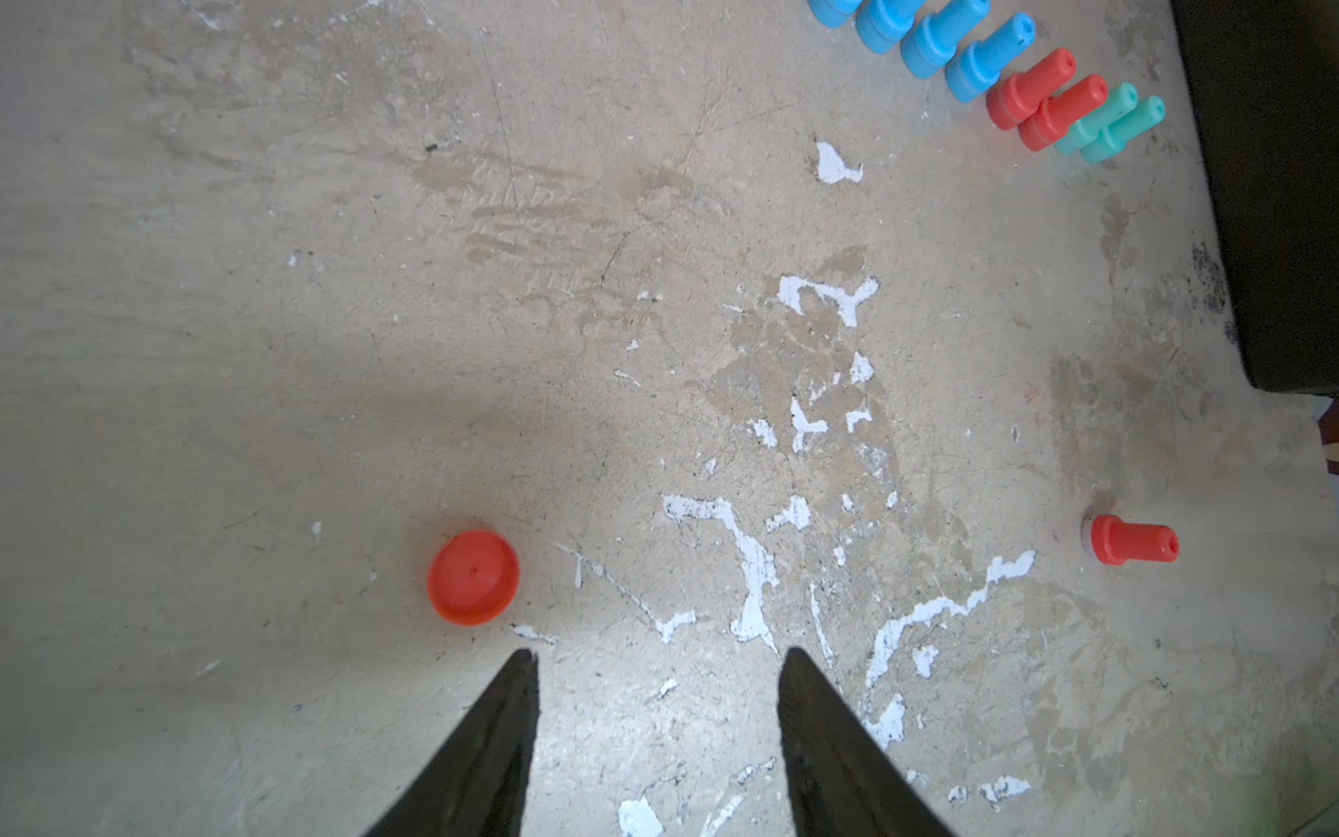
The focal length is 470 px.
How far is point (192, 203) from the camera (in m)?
0.136
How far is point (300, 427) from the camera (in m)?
0.138
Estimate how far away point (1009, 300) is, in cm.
27.6
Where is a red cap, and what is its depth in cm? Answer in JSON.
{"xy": [476, 568], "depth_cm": 14.7}
